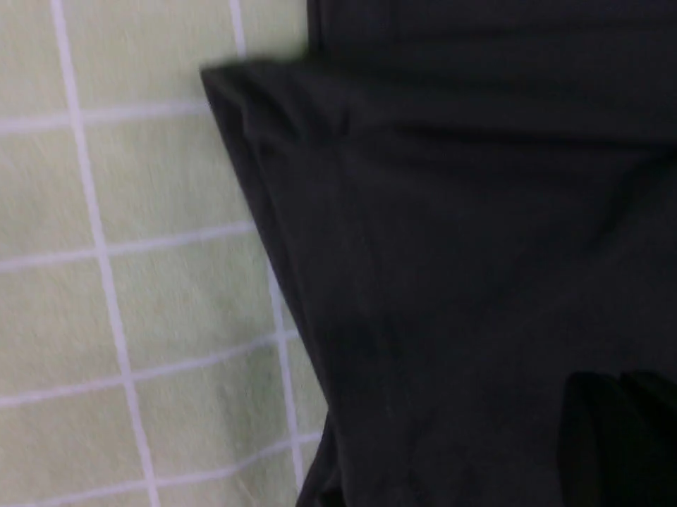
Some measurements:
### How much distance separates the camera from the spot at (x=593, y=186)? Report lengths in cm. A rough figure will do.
~20 cm

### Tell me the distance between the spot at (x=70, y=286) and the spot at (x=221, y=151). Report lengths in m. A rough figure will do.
~0.05 m

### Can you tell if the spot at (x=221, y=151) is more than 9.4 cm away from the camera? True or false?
true

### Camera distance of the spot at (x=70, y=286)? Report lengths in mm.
~175 mm

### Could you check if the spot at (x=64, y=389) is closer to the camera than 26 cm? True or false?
true

